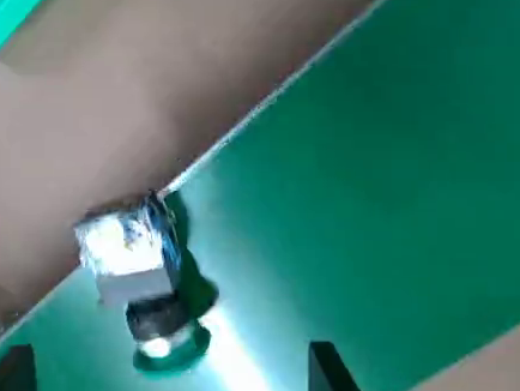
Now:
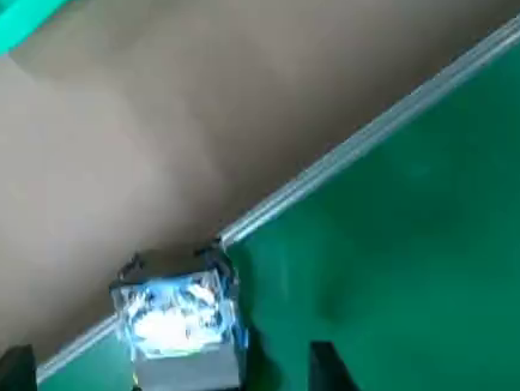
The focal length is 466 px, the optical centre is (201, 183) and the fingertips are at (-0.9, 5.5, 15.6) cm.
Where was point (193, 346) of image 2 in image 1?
[136, 265]
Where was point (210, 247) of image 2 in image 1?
[145, 195]
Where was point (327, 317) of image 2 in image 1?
[248, 241]
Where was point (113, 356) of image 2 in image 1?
[87, 284]
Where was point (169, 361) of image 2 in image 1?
[120, 278]
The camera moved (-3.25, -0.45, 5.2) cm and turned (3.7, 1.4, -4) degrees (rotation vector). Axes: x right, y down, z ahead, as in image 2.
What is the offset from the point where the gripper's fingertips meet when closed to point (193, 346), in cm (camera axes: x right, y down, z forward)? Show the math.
Same point in image 1: (136, 265)
Lens distortion: small
Without the rotation = (136, 265) rotated by (-3.7, -1.4, 4) degrees = (117, 292)
Disparity in x = 117 − 193 = -76 px
Pixels from centre = 117 − 201 = -84 px
Depth = (focal length × move right − pixels from centre × move ahead) ÷ disparity = (466 × (-3.25) − (-84) × 5.2) ÷ (-76) = (-1514.5 − (-436.8)) ÷ (-76) = -1077.7 ÷ (-76) = 14.2 cm
Right of the camera = (x − centre x) × depth ÷ focal length = (193 − 201) × 14.2 ÷ 466 = -0.2 cm
Down from the camera = (y − centre y) × depth ÷ focal length = (346 − 183) × 14.2 ÷ 466 = 5.0 cm
From the fingertips = (right, down, depth) − fingertips = (-0.2, 5.0, 14.2) − (-0.9, 5.5, 15.6) = (0.7, -0.5, -1.4) cm
Between the fingers? yes
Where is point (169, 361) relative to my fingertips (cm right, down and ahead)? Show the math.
Same point in image 1: (120, 278)
Lens distortion: small
Without the rotation = (120, 278) rotated by (-3.7, -1.4, 4) degrees = (99, 304)
Disparity in x = 99 − 169 = -70 px
Pixels from centre = 99 − 201 = -102 px
Depth = (focal length × move right − pixels from centre × move ahead) ÷ disparity = (466 × (-3.25) − (-102) × 5.2) ÷ (-70) = (-1514.5 − (-530.4)) ÷ (-70) = -984.1 ÷ (-70) = 14.1 cm
Right of the camera = (x − centre x) × depth ÷ focal length = (169 − 201) × 14.1 ÷ 466 = -1.0 cm
Down from the camera = (y − centre y) × depth ÷ focal length = (361 − 183) × 14.1 ÷ 466 = 5.4 cm
From the fingertips = (right, down, depth) − fingertips = (-1.0, 5.4, 14.1) − (-0.9, 5.5, 15.6) = (-0.1, -0.1, -1.5) cm
Between the fingers? yes
